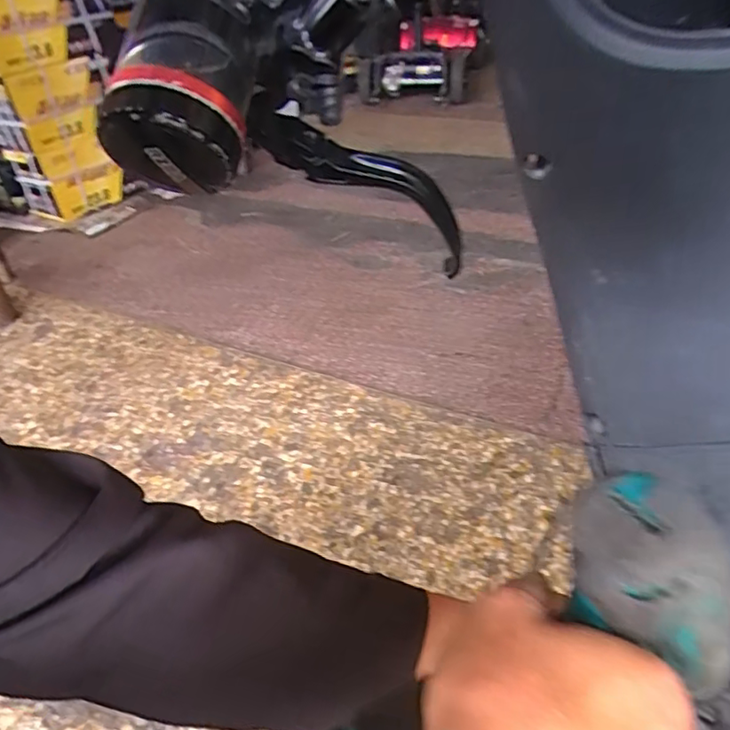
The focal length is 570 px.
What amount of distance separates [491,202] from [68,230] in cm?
130.5

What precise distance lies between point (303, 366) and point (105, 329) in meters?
0.504

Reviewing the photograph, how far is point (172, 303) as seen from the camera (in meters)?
1.356

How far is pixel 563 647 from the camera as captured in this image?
18.3 centimetres

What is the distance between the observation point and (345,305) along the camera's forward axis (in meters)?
1.260

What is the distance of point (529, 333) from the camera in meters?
1.147

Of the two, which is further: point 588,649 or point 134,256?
point 134,256

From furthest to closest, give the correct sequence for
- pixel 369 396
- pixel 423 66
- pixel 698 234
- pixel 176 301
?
pixel 423 66
pixel 176 301
pixel 369 396
pixel 698 234

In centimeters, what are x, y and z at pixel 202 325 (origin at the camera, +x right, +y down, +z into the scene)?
(-36.1, -8.8, 126.1)

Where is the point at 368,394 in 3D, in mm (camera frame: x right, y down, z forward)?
(7, 53, 1023)

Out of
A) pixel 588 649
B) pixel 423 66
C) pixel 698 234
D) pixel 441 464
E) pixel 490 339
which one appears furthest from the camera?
pixel 423 66

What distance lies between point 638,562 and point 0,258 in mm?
1694

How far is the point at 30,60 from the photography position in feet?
5.107

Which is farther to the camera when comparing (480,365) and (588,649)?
(480,365)

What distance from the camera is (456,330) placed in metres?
1.173

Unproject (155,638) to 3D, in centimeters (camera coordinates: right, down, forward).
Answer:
(-10.3, 13.4, 27.9)

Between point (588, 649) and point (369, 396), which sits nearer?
point (588, 649)

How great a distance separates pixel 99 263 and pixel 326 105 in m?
1.540

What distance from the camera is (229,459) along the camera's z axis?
0.935 metres

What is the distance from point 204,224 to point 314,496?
1129 millimetres

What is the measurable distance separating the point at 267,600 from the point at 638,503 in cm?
19.3

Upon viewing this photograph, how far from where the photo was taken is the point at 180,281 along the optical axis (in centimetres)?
141.8

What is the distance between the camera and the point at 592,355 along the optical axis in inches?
17.03
